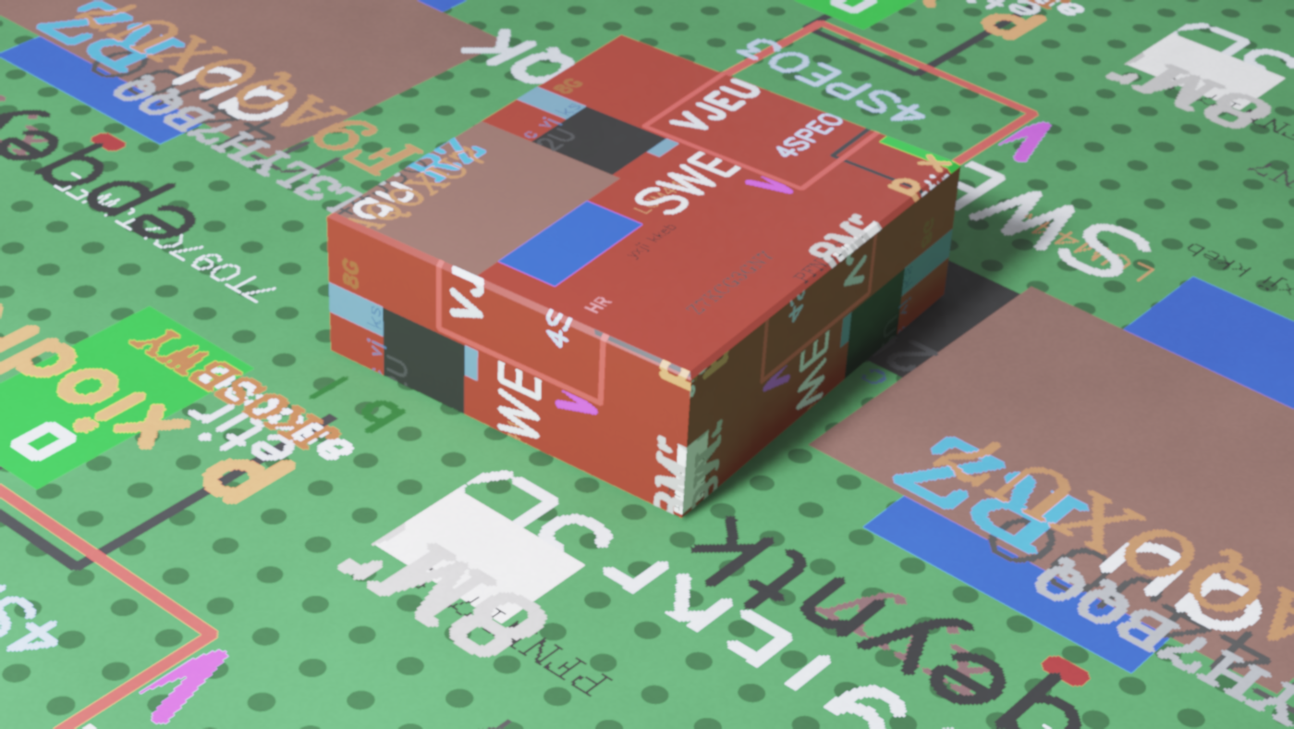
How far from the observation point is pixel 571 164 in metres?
0.44

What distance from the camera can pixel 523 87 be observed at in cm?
52.3

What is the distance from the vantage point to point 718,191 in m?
0.44

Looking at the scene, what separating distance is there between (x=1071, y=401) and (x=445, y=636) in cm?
12.1

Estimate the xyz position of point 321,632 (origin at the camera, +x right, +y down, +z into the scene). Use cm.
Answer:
(-4.8, 4.0, 38.6)

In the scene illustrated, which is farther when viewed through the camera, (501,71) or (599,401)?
(501,71)

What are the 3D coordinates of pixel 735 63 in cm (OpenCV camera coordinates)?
(1.8, -6.2, 53.5)

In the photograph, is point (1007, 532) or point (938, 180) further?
point (938, 180)

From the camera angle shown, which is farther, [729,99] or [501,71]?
[501,71]

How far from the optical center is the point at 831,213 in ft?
1.43

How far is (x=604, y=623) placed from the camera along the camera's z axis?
391 mm

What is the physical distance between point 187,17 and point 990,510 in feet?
0.71

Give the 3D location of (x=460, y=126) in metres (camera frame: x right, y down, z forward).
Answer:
(-0.036, -0.047, 0.509)

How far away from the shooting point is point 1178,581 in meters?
0.41

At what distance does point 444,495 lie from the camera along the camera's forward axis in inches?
16.31

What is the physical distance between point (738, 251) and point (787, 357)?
0.02 meters

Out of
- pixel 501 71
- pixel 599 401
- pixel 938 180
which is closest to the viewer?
pixel 599 401

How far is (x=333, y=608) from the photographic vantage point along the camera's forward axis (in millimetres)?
391

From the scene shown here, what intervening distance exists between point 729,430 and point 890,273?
0.159 feet

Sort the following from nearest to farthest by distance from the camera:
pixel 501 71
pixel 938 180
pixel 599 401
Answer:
pixel 599 401, pixel 938 180, pixel 501 71

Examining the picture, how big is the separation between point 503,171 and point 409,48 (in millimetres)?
101

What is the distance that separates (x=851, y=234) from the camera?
430 millimetres
